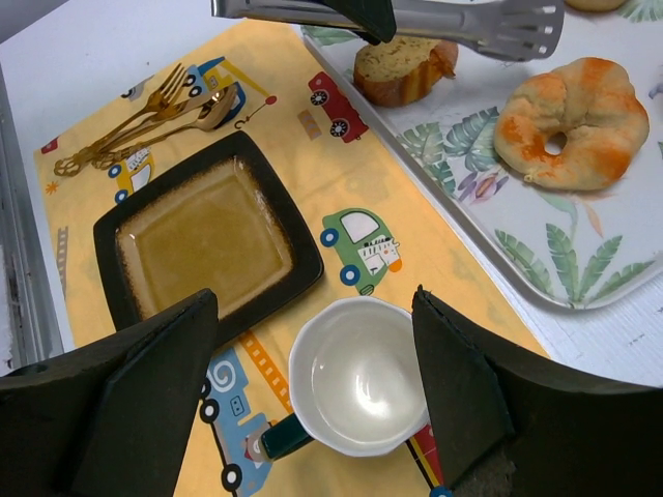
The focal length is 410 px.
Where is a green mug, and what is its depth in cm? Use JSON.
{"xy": [357, 378], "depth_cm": 24.6}
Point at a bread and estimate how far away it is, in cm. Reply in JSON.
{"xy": [573, 124], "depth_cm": 32.3}
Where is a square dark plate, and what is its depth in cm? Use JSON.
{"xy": [207, 233], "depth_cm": 40.5}
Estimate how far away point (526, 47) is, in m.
0.335
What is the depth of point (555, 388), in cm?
6.1
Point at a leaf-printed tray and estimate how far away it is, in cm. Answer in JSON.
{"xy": [539, 259], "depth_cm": 32.3}
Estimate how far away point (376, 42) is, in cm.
34.0
